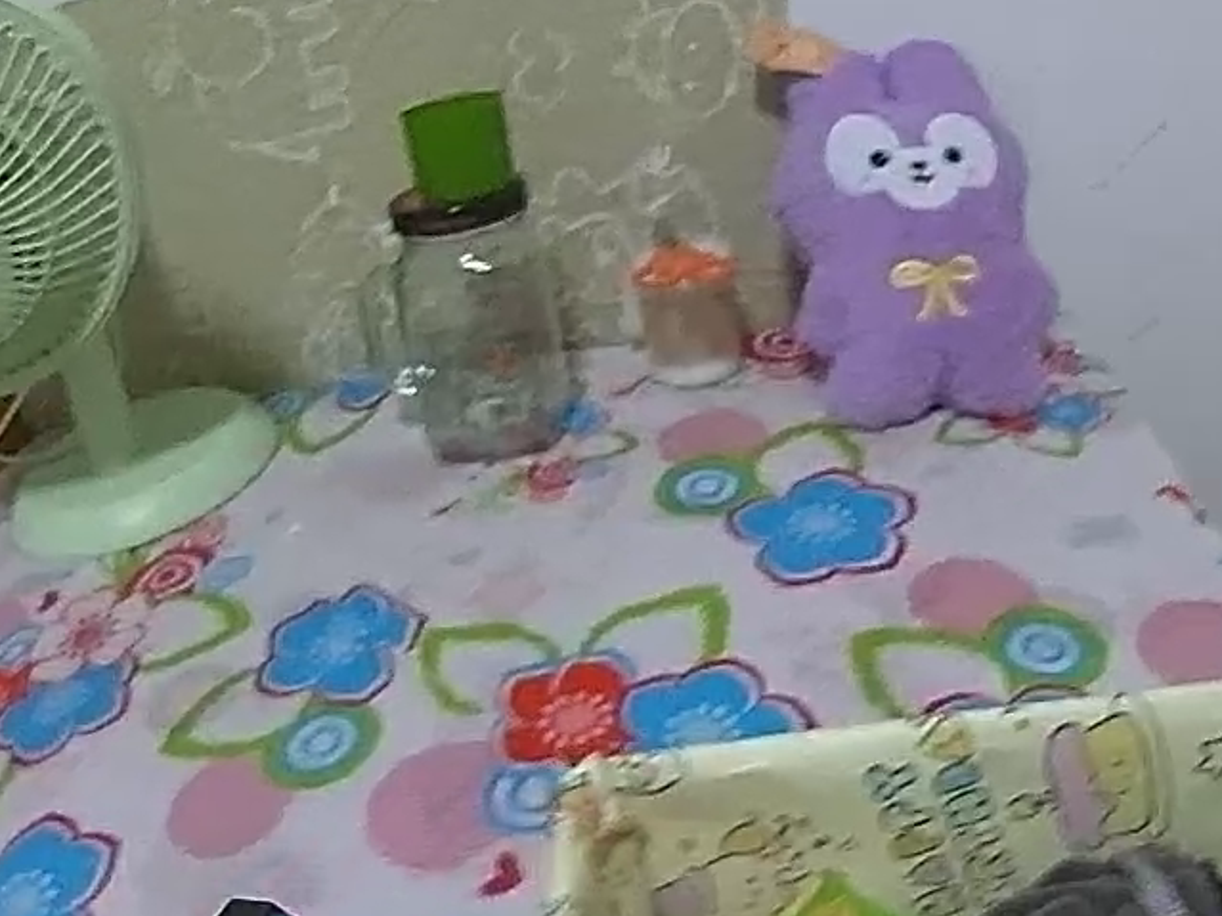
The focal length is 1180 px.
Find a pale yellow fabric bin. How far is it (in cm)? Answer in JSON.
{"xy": [681, 851], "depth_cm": 27.8}
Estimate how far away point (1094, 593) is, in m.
0.470
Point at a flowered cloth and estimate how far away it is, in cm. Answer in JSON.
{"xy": [331, 704], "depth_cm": 45.1}
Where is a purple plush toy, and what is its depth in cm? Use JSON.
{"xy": [905, 178], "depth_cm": 57.3}
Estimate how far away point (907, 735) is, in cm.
26.9
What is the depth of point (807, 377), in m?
0.650
